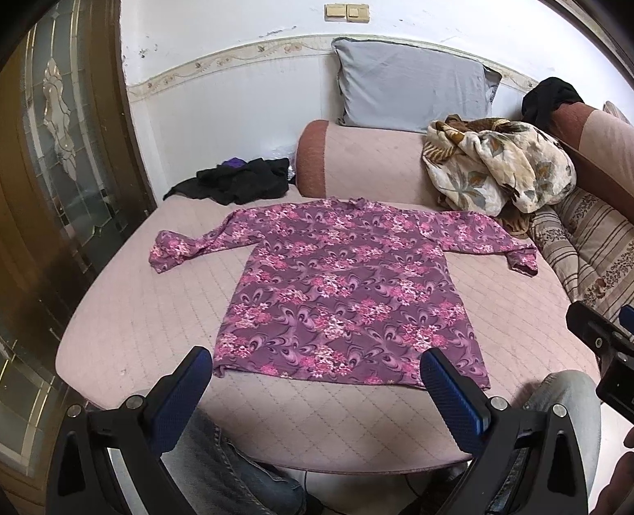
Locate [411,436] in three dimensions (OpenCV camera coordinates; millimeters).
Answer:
(130, 240, 259)

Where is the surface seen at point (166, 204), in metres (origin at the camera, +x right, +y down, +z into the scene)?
(-0.584, -0.215, 0.833)

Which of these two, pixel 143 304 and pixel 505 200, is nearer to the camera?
pixel 143 304

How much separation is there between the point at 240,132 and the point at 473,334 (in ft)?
3.81

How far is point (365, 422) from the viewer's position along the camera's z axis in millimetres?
280

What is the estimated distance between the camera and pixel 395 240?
0.59 metres

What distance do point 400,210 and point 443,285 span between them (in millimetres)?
313

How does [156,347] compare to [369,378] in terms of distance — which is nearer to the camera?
[369,378]

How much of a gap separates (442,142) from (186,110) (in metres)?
1.13

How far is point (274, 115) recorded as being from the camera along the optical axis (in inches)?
37.83

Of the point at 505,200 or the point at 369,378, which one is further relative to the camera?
the point at 505,200

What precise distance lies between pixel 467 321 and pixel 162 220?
0.91m

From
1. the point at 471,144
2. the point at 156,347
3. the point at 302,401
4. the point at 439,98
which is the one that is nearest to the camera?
the point at 302,401

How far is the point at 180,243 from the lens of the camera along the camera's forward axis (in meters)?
0.54

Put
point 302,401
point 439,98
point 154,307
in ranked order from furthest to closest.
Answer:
point 439,98 > point 154,307 > point 302,401

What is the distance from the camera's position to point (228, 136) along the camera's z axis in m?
1.04

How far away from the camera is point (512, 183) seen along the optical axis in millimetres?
520

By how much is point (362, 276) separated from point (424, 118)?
27.22 inches

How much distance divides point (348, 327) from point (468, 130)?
2.463 feet

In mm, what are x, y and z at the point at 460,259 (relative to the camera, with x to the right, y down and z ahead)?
(350, -1, 540)

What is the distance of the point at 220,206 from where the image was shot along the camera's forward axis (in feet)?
2.50

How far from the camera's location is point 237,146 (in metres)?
1.07

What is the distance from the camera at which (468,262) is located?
52.7cm
